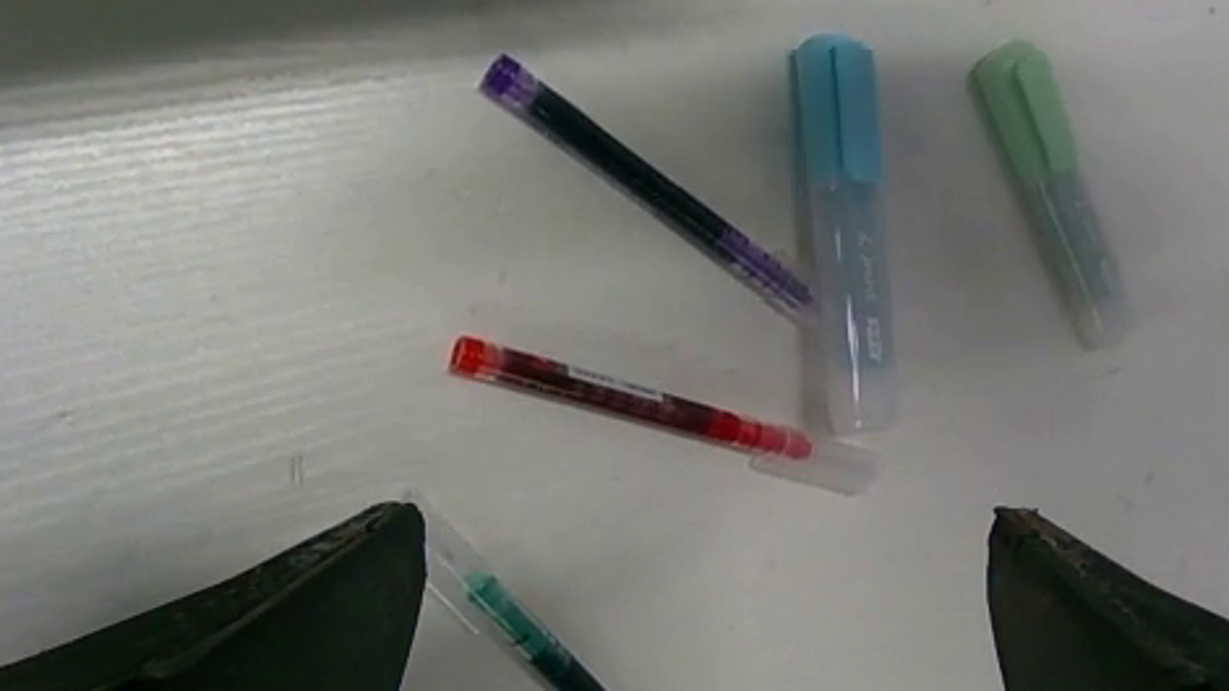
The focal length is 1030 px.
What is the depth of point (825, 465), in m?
0.33
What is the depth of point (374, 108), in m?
0.24
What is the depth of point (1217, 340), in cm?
43.8
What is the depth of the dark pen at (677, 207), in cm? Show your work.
Actual span ~ 11.5 cm
Endpoints: (489, 70), (812, 305)
Span in pixels = sqrt((812 - 489)**2 + (305 - 70)**2) = 399 px
Distance from the camera = focal length * actual span / span in pixels = 1030 * 11.5 / 399 = 29.7 cm
